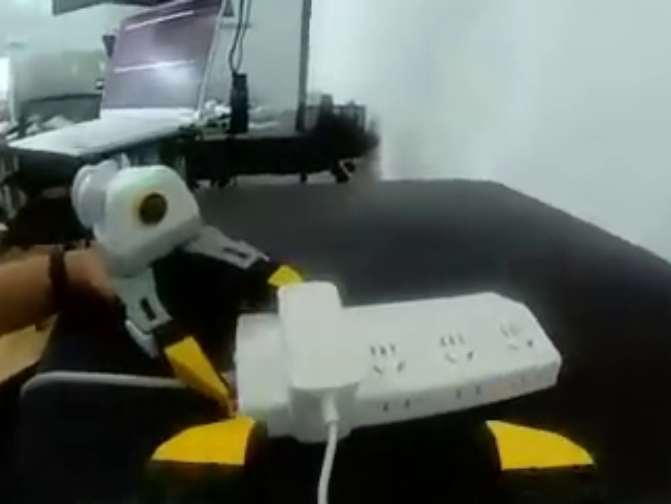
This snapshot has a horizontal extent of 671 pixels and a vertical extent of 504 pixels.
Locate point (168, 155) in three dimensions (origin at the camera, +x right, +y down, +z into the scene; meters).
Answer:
(-0.388, -0.215, 0.952)

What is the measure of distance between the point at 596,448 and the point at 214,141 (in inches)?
52.73

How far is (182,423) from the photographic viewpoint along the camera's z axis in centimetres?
23.7

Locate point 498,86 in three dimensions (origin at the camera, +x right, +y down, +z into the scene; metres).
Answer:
(0.327, -0.334, 0.808)

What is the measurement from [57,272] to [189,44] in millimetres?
544

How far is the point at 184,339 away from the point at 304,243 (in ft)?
0.885

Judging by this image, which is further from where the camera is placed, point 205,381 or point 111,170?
point 111,170

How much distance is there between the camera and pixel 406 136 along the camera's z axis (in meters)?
1.268

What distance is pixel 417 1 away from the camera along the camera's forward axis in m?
1.092

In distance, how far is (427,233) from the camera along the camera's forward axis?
551 mm

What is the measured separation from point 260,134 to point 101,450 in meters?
1.318

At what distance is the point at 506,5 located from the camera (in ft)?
2.396

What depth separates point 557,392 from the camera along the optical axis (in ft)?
0.839

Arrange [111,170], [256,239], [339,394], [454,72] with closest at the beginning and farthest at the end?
[339,394], [111,170], [256,239], [454,72]

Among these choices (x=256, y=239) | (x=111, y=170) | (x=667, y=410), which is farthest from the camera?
(x=256, y=239)

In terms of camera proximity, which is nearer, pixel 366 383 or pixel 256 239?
pixel 366 383

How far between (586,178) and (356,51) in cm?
126.1

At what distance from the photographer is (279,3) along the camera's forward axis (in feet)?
7.791

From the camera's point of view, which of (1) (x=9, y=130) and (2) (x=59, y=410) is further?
(1) (x=9, y=130)

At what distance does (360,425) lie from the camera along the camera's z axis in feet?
0.778

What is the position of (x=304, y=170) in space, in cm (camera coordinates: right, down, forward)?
(-10.7, -27.3, 147.2)

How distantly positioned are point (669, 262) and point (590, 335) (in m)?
0.264

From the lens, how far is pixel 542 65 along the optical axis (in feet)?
2.208
